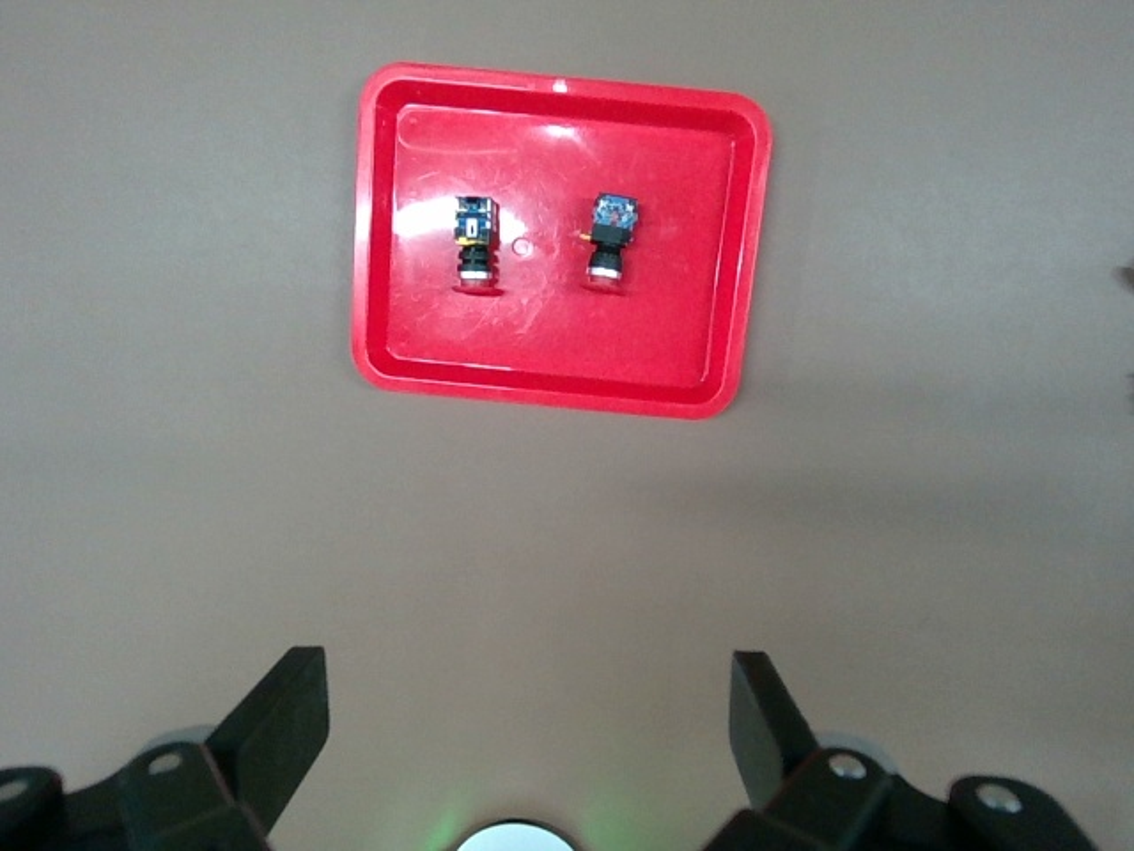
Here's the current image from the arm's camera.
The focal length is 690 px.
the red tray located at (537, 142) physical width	13 inches
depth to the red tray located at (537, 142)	23 inches
